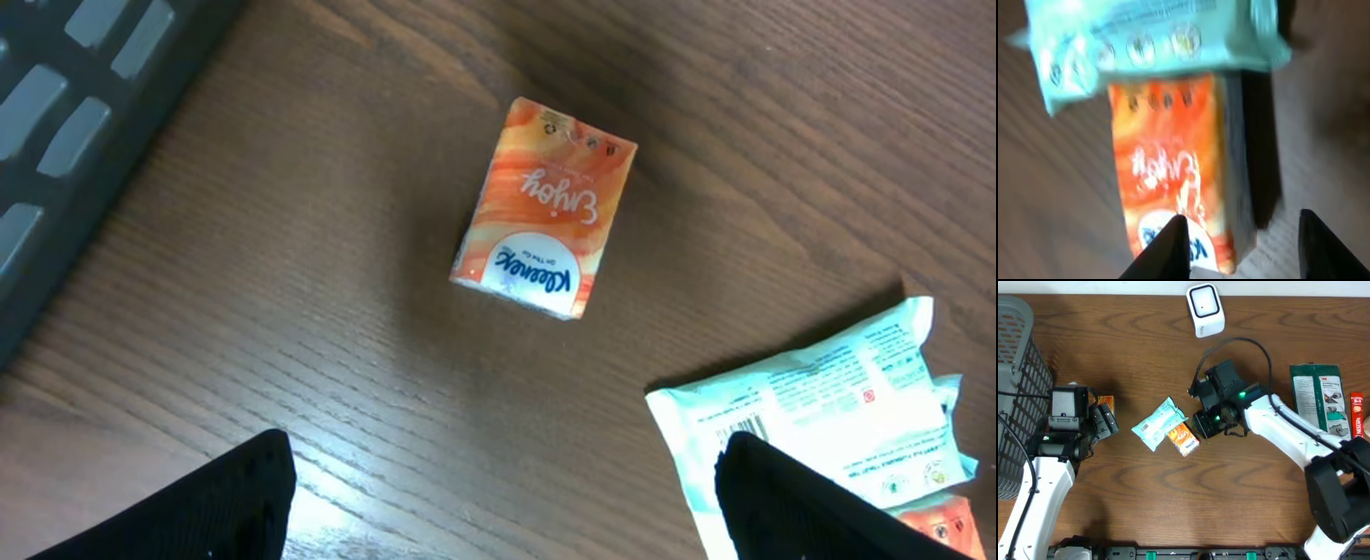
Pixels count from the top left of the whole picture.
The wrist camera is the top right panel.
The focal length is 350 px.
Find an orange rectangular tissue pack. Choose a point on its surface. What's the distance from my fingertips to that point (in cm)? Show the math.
Where the fingertips would meet: pixel (1234, 244), depth ≈ 9.5 cm
Orange rectangular tissue pack: pixel (1177, 170), depth ≈ 12.3 cm
Ahead = object depth − fingertip depth = 12.3 − 9.5 = 2.8 cm
Right of the fingertips ≈ -2.1 cm
Down from the fingertips ≈ -1.5 cm
Total distance = √(ahead² + right² + down²) = √(2.8² + (-2.1)² + (-1.5)²) = 3.8 cm
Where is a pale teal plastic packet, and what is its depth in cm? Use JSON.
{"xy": [1137, 3], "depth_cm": 12.8}
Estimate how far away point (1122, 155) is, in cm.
13.3
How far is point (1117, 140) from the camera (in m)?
0.134
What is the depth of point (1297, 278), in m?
0.149
